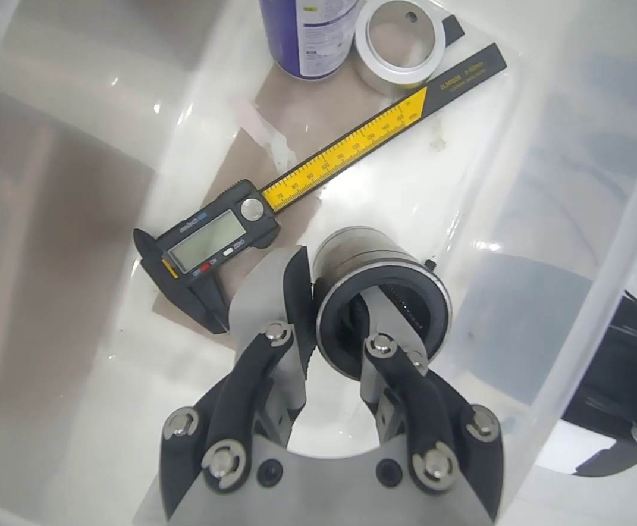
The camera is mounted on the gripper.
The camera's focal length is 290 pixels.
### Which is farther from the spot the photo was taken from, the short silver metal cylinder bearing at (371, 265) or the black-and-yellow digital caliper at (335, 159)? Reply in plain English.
Ranking the short silver metal cylinder bearing at (371, 265) and the black-and-yellow digital caliper at (335, 159) by depth, the farther comes out as the black-and-yellow digital caliper.

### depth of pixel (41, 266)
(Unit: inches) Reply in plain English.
From where the picture was taken, pixel (41, 266) is about 4.2 inches away.

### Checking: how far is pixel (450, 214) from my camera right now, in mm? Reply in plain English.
Relative to the camera, pixel (450, 214) sits at a depth of 171 millimeters.

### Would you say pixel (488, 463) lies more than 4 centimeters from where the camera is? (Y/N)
Y

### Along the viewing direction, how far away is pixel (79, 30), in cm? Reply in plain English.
Relative to the camera, pixel (79, 30) sits at a depth of 8.6 centimeters.

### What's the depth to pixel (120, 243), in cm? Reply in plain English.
Pixel (120, 243) appears at a camera distance of 15.3 centimeters.

